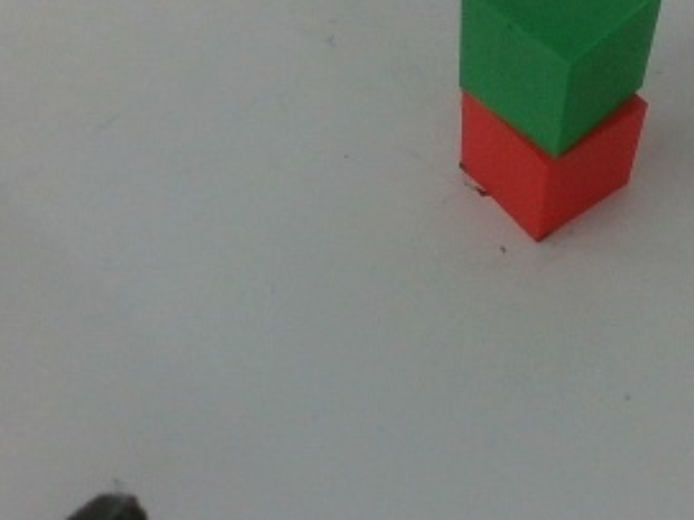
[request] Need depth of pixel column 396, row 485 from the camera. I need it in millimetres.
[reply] approximately 408 mm
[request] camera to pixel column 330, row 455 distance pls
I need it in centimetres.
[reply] approximately 41.6 cm
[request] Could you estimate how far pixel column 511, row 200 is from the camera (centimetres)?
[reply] approximately 45.7 cm
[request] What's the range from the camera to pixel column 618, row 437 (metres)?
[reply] approximately 0.412 m
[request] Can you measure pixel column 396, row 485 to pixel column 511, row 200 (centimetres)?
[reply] approximately 12.5 cm
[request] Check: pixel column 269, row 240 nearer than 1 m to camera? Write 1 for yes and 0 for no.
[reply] 1
